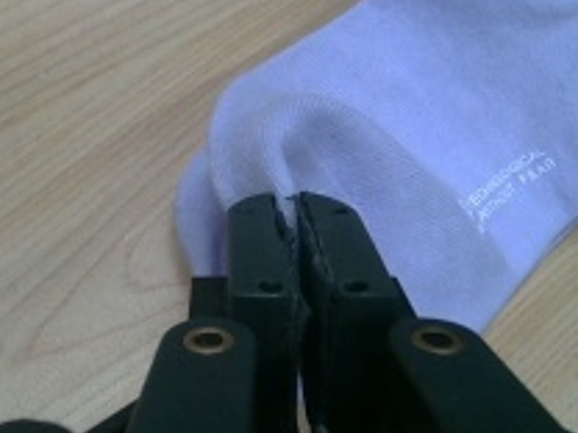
the point at (123, 398) z distance from camera	0.133 metres.
the point at (404, 348) distance from lens	0.072 metres.
lens-to-point at (23, 129) distance	0.156 metres.
depth of the point at (323, 228)	0.094 metres.
lens-to-point at (31, 245) distance	0.143 metres.
range to the point at (515, 59)	0.167 metres.
the point at (518, 351) distance from lens	0.161 metres.
